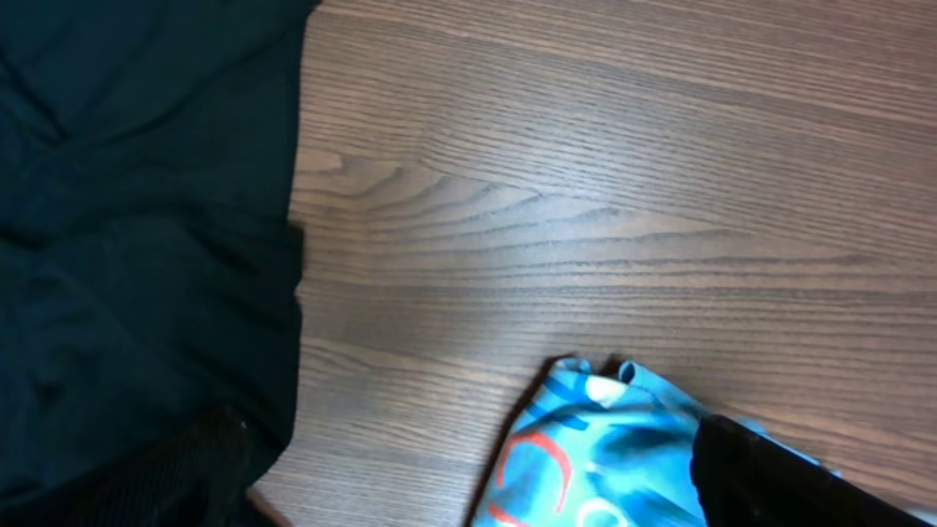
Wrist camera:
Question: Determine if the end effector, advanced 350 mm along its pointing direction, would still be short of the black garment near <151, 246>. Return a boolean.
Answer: False

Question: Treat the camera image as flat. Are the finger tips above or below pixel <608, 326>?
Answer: Below

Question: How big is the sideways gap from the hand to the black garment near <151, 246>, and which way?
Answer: 195 mm left

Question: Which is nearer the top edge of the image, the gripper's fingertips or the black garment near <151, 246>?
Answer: The black garment near <151, 246>

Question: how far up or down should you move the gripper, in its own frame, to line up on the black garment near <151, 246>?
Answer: 45 mm down

